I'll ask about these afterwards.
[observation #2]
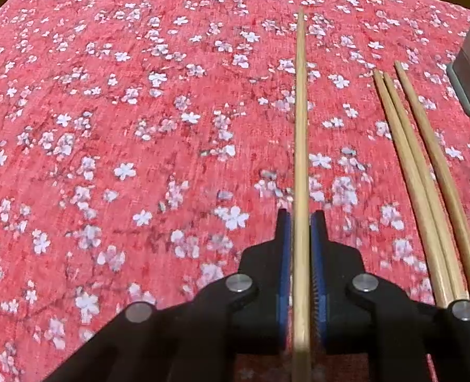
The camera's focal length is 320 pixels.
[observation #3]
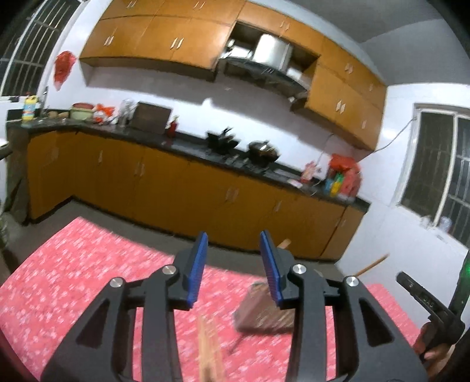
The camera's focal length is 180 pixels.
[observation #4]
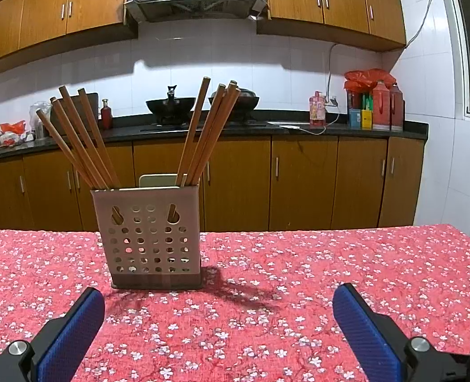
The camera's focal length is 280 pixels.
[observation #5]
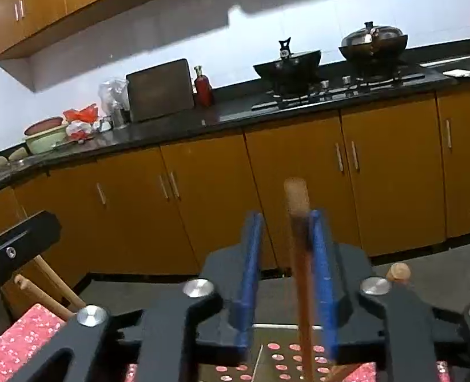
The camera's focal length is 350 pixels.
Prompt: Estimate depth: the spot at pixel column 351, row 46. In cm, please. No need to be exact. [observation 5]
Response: 136

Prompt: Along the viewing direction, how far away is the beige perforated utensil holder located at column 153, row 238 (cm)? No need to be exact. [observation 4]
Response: 33

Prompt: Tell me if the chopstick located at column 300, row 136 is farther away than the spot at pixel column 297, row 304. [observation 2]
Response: yes

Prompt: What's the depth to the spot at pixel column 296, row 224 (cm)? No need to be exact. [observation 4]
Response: 167

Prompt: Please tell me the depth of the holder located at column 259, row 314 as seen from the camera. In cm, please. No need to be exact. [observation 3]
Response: 26

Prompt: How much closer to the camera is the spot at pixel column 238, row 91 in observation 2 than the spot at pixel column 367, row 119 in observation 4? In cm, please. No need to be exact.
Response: 169

